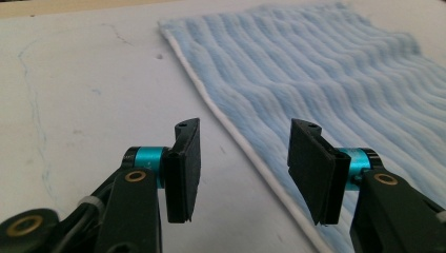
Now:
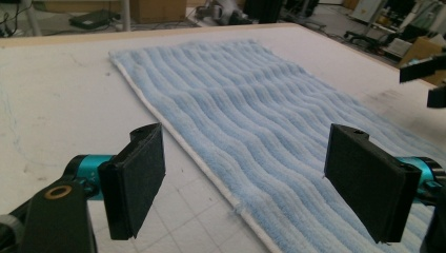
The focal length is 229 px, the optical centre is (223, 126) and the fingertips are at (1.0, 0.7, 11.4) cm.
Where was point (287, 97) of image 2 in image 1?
[408, 100]
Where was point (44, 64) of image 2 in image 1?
[80, 41]
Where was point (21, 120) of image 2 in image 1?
[52, 136]
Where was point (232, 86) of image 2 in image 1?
[329, 80]
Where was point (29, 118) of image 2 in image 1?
[62, 130]
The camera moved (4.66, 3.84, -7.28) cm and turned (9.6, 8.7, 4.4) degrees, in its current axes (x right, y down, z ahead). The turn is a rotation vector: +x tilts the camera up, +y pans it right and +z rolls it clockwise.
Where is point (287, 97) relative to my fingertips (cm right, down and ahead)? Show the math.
Same point in image 1: (408, 100)
Lens distortion: small
Without the rotation = (408, 100) rotated by (-9.6, -8.7, -4.4) degrees = (354, 128)
Disparity in x = 354 - 287 = 67 px
Pixels from centre = 354 - 223 = 131 px
Depth = (focal length · move right - pixels from centre · move ahead) / disparity = (229 · 4.66 - 131 · (-7.28)) / 67 = (1067.14 - (-953.68)) / 67 = 2020.82 / 67 = 30.2 cm
Right of the camera = (x - centre x) · depth / focal length = (287 - 223) · 30.2 / 229 = 8.4 cm
Down from the camera = (y - centre y) · depth / focal length = (97 - 126) · 30.2 / 229 = -3.8 cm
Offset = (right, down, depth) - fingertips = (8.4, -3.8, 30.2) - (1.0, 0.7, 11.4) = (7.4, -4.5, 18.8) cm
Between the fingers? no
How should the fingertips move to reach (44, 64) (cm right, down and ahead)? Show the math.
Same point in image 1: (80, 41)
Lens distortion: small
Without the rotation = (80, 41) rotated by (-9.6, -8.7, -4.4) degrees = (29, 88)
Disparity in y = 88 - 64 = 24 px
Pixels from centre = 88 - 126 = -38 px
Depth = (focal length · move down - pixels from centre · move ahead) / disparity = (229 · 3.84 - (-38) · (-7.28)) / 24 = (879.36 - 276.64) / 24 = 602.72 / 24 = 25.1 cm
Right of the camera ≈ -19.8 cm
Down from the camera ≈ -6.8 cm
Offset = (right, down, depth) - fingertips = (-19.8, -6.8, 25.1) - (1.0, 0.7, 11.4) = (-20.8, -7.5, 13.7) cm
Between the fingers? no
